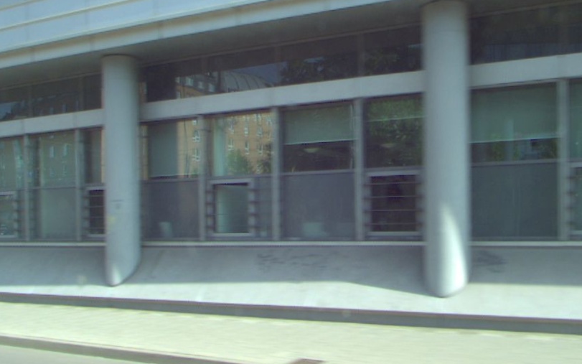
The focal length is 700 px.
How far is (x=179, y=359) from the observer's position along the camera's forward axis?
8113 mm

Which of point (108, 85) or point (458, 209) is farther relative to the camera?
point (108, 85)

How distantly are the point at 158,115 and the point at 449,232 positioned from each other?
591 centimetres

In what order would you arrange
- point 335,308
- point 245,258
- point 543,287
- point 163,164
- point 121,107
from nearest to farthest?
point 543,287
point 335,308
point 245,258
point 121,107
point 163,164

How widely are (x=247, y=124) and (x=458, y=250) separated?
5.51 m

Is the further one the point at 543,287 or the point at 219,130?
the point at 219,130

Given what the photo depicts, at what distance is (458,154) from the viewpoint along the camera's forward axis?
966 centimetres

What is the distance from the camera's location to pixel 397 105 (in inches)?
442

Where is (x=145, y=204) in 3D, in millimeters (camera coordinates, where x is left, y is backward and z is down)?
(2736, -13299, 431)

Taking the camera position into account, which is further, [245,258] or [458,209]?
[245,258]

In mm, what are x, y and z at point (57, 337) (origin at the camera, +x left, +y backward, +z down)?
(3195, -9568, 2050)

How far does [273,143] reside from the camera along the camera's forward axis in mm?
14525

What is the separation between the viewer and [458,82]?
9.74m

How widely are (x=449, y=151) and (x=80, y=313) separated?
21.2 feet

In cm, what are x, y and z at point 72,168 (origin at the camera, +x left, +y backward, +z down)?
(449, -1460, -25)

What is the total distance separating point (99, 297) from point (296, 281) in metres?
3.89

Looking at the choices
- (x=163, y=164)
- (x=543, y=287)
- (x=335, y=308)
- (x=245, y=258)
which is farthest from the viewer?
(x=163, y=164)

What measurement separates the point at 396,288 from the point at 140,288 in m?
4.61

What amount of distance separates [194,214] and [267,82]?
103 inches

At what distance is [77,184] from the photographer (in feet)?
46.4

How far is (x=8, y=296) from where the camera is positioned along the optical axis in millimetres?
13739

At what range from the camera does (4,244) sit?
14943mm

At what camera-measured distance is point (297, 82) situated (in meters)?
11.8
